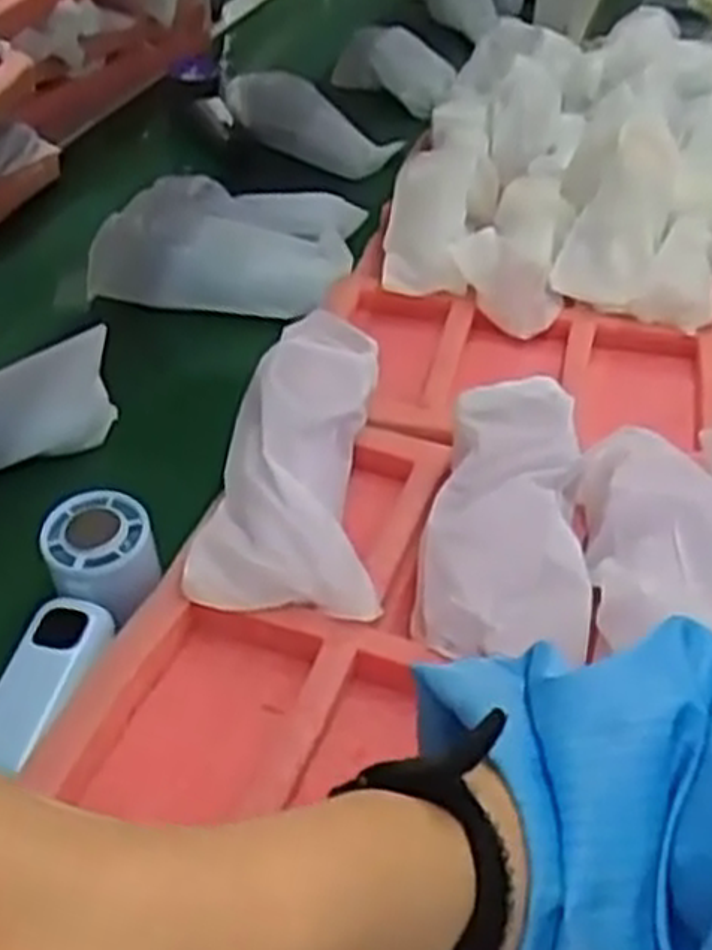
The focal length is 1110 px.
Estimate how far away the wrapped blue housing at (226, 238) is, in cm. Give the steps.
Endpoints: (99, 227), (352, 265)
Actual size ≈ 20.2 cm
Size in the image = √((352 - 99)² + (265 - 227)²) = 256 px
Distance = focal length × actual size / size in the image = 1110 × 20.2 / 256 = 87.6 cm
